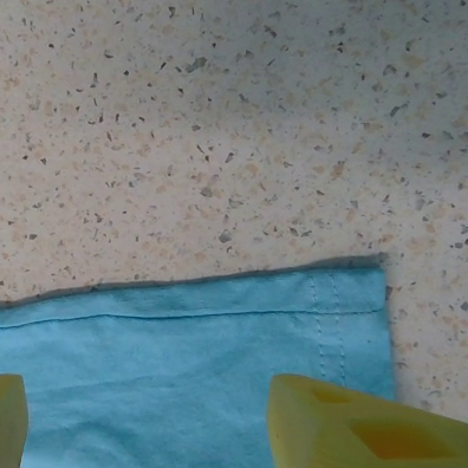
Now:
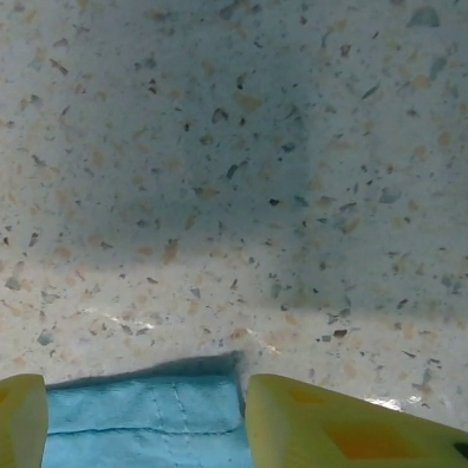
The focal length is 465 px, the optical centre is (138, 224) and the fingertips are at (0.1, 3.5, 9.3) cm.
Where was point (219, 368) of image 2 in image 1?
[367, 265]
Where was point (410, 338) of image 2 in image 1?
out of view
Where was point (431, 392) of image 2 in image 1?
out of view
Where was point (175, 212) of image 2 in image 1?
[345, 140]
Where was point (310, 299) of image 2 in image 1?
[447, 212]
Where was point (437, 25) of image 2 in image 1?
out of view
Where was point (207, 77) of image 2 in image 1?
[383, 41]
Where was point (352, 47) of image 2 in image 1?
out of view
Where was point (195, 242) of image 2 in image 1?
[359, 164]
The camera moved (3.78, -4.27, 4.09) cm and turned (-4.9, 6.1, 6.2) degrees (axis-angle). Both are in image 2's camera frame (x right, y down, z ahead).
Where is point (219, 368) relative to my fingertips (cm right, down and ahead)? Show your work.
In image 1: (367, 265)
Lens distortion: small
With the camera's turn undone = (367, 265) rotated by (4.9, -6.1, -6.2) degrees = (309, 203)
Shift in y = 203 - 368 = -165 px
Pixels from centre = 203 - 224 = -21 px
Depth = (focal length × move down - pixels from centre × move ahead) / shift = (465 × (-4.27) - (-21) × 4.09) / (-165) = (-1985.55 - (-85.89)) / (-165) = -1899.66 / (-165) = 11.5 cm
Right of the camera = (x - centre x) × depth / focal length = (219 - 138) × 11.5 / 465 = 2.0 cm
Down from the camera = (y - centre y) × depth / focal length = (368 - 224) × 11.5 / 465 = 3.6 cm
From the fingertips = (right, down, depth) - fingertips = (2.0, 3.6, 11.5) - (0.1, 3.5, 9.3) = (1.9, 0.1, 2.2) cm
Is that point where the fingertips would close? no
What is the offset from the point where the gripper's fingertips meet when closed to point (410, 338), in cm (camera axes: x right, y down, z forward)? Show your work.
In image 1: out of view, so can't triangulate
Depth by eye ≈ 10.4 cm
Right of the camera = (x - centre x) × depth / focal length = (410 - 138) × 10.4 / 465 = 6.1 cm
Down from the camera = (y - centre y) × depth / focal length = (338 - 224) × 10.4 / 465 = 2.5 cm
From the fingertips = (right, down, depth) - fingertips = (6.1, 2.5, 10.4) - (0.1, 3.5, 9.3) = (6.0, -1.0, 1.1) cm
Is that point where the fingertips would close? no
